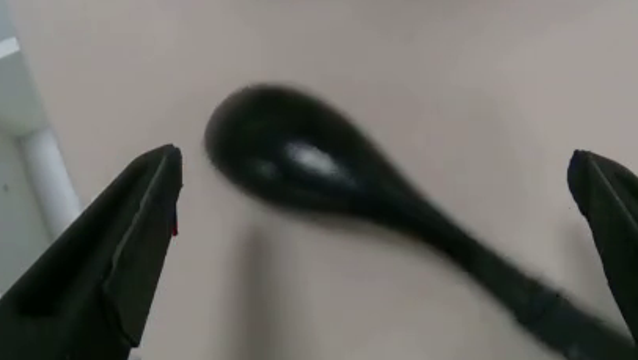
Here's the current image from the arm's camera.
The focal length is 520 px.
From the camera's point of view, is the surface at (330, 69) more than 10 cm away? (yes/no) yes
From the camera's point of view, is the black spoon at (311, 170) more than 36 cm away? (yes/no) no
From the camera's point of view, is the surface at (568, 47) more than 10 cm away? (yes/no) yes
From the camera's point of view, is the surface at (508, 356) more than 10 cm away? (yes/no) yes
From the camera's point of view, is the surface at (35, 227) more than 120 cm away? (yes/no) no
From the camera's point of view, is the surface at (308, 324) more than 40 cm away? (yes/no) no
